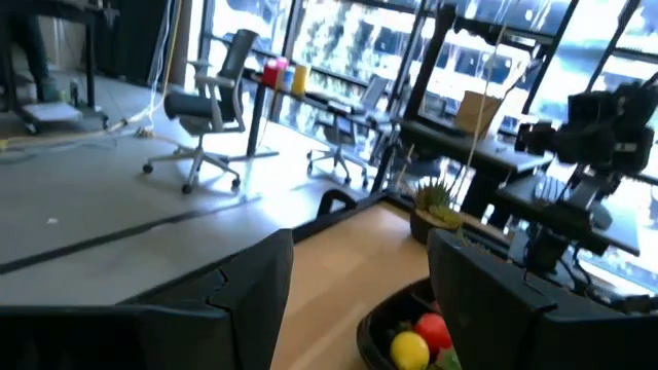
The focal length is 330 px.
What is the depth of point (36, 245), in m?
1.441
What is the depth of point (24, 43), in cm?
245.6
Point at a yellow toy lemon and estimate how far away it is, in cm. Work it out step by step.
Pixel: (409, 350)
Edges: (391, 350), (428, 350)
Span in pixels = 428 - 391 = 37 px
Actual span ≈ 4.1 cm
Depth = focal length * actual span / span in pixels = 330 * 4.1 / 37 = 36.6 cm
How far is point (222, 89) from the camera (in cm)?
221.3
